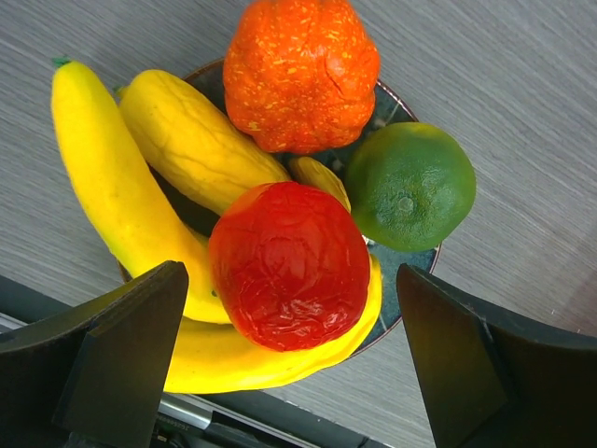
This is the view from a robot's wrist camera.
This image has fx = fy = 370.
**Question:** Between the orange fruit near x=300, y=70 and the spot at x=110, y=370, which is at greater depth? Format: JSON
**Answer:** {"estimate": "orange fruit near x=300, y=70"}

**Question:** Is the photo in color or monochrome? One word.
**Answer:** Color

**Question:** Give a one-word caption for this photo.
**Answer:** Produce

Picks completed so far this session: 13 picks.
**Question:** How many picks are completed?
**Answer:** 13 picks

**Question:** Which is the far one, the spot at x=502, y=373 or the red fruit near x=289, y=266? Format: JSON
**Answer:** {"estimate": "red fruit near x=289, y=266"}

**Question:** Give me the depth of the spot at x=216, y=365. I need it in cm. Format: JSON
**Answer:** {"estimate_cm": 18.1}

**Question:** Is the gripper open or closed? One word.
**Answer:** Open

**Question:** Range to the bananas near x=103, y=187, in cm? Format: JSON
**Answer:** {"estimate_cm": 15.0}

